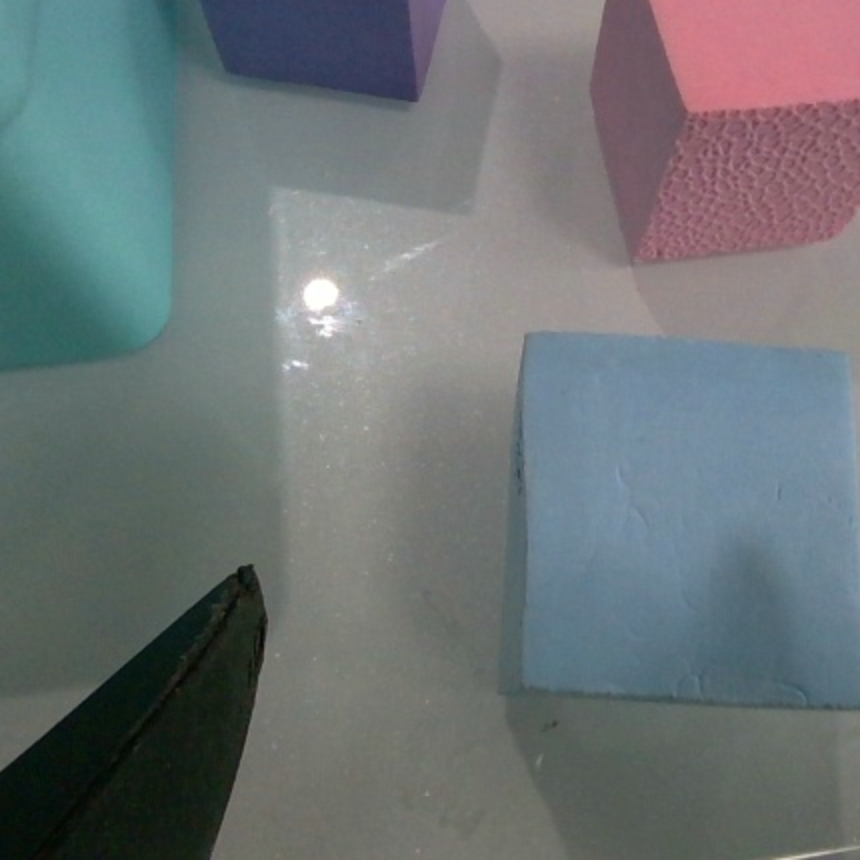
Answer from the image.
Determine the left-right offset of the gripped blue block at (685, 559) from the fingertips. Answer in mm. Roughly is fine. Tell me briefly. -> From here, 21 millimeters to the right.
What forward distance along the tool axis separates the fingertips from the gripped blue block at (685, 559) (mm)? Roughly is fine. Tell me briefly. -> Approximately 18 millimeters.
